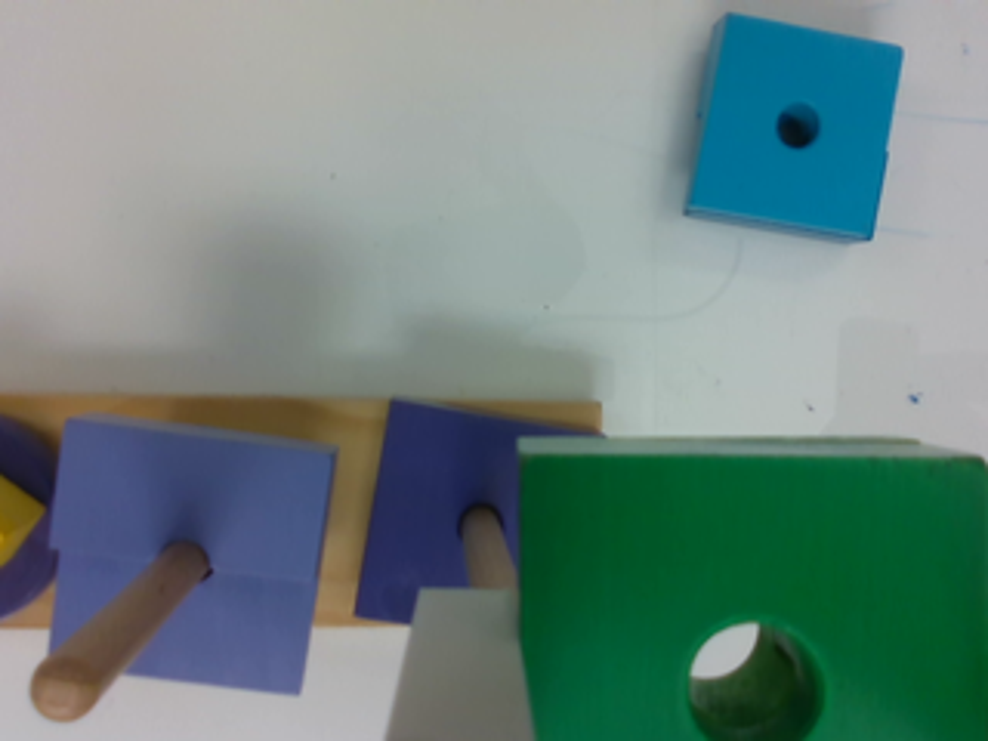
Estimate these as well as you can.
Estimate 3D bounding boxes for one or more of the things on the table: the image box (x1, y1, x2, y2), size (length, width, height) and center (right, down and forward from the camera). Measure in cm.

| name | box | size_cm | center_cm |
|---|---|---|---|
| blue square block | [685, 15, 902, 241] | [7.2, 6.9, 2.6] | [10.9, -8.8, 35.8] |

